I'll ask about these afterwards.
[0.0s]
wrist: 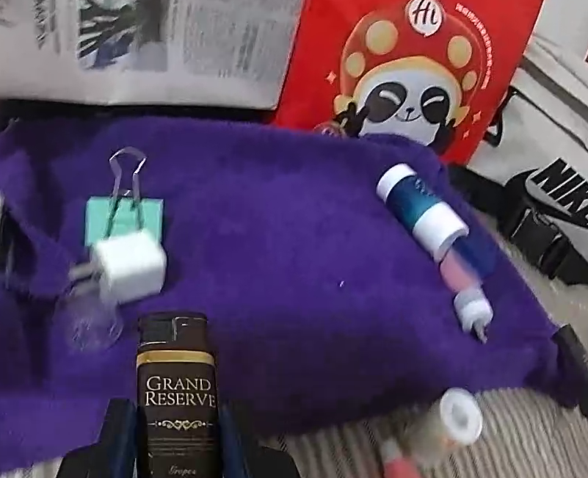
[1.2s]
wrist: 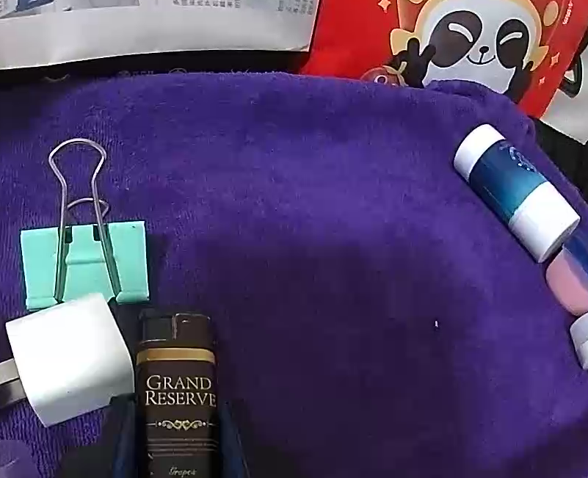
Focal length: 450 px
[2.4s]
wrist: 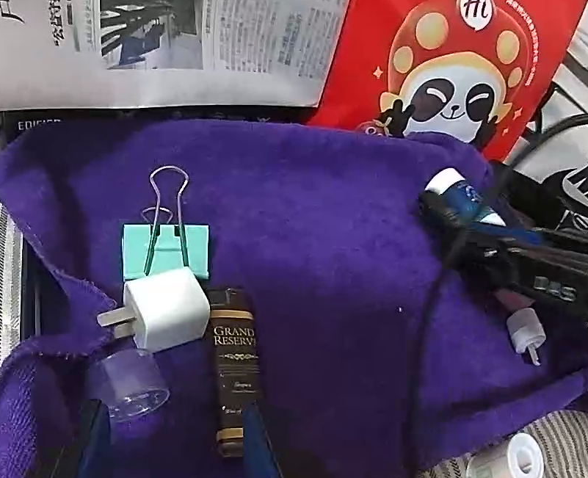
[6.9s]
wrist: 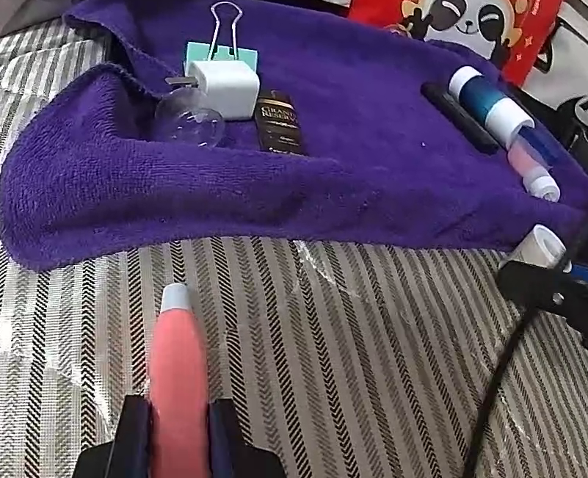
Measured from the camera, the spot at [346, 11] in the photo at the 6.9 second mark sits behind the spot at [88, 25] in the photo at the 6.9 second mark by 114 mm.
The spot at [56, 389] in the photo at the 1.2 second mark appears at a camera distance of 92 mm.
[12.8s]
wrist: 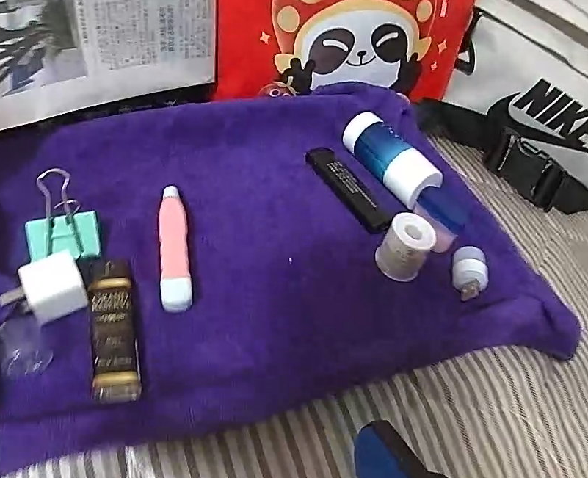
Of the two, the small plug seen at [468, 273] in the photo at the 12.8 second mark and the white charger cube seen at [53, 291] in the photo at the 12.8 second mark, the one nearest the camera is the white charger cube.
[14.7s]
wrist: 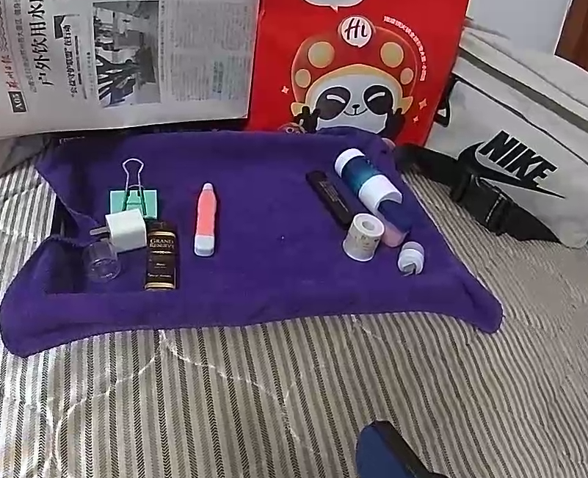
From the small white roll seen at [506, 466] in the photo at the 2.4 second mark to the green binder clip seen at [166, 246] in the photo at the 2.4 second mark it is 192 mm.
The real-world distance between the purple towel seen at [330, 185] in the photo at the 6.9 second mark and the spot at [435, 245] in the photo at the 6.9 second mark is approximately 73 mm.
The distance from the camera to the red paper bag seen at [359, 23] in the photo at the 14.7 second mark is 428 mm.
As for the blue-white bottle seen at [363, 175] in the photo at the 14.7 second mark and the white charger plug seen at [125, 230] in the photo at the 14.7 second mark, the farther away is the blue-white bottle.
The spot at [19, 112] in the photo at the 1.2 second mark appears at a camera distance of 156 mm.
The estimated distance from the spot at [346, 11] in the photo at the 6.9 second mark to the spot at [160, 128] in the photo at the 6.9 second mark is 244 mm.
